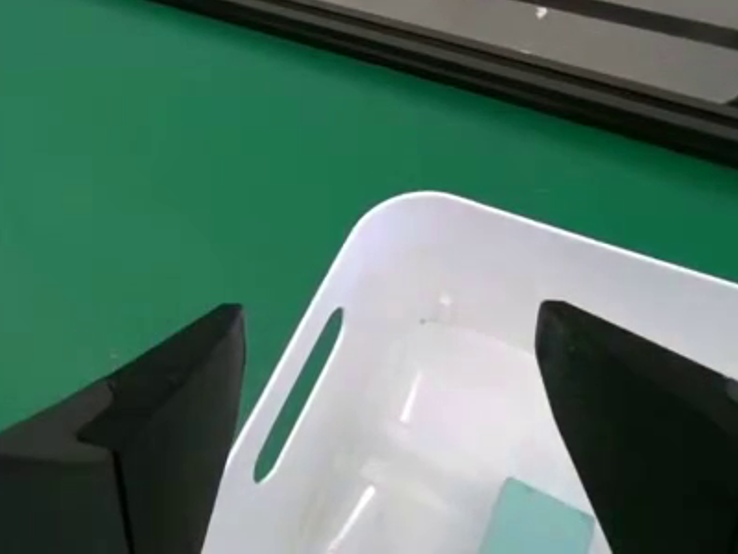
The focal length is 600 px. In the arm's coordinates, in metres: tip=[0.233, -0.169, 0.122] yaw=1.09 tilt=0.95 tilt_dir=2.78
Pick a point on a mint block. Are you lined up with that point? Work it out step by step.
Mint block: at (543, 516)
Going straight down, the gripper lands at: (417, 464)
Gap right in the image ≈ 0.037 m
Gap up in the image ≈ -0.020 m
Image right, in the arm's axes = (cos(yaw), sin(yaw)) = (cos(1.09), sin(1.09)) = (0.462, 0.887)
Image up, in the arm's axes = (-sin(yaw), cos(yaw)) = (-0.887, 0.462)
Move = gap right * image right + gap up * image up = 0.037 * (0.462, 0.887) + (-0.020) * (-0.887, 0.462) = (0.035, 0.024) m
Goal = tip + move = (0.233, -0.169) + (0.035, 0.024) = (0.268, -0.145) m
Length of the move = sqrt(0.035^2 + 0.024^2) = 0.042 m
Lined up (within 0.02 m)? 0.042 >= 0.02, so no
